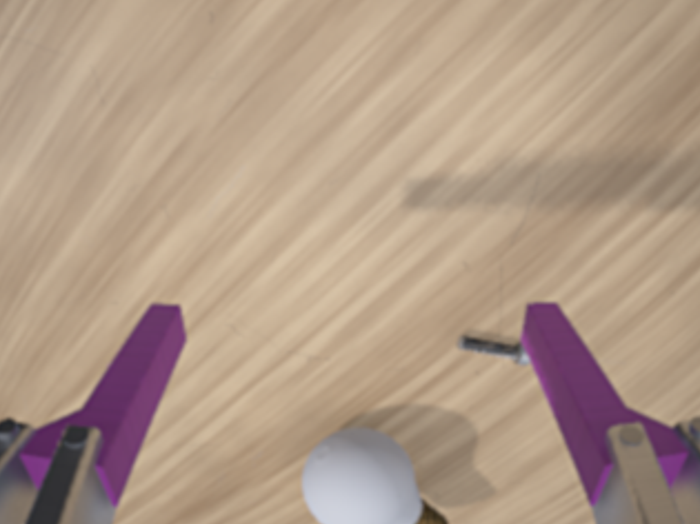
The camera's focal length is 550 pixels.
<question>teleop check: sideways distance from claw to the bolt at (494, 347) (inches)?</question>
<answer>2.2 in right or so.</answer>
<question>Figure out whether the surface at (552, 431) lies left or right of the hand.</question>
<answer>Right, that's it.</answer>
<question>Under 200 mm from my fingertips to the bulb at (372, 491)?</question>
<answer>yes</answer>
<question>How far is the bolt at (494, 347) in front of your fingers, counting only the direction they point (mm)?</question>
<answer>Estimated 68 mm.</answer>
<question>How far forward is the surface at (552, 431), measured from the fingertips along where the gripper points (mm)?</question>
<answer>Still 75 mm.</answer>
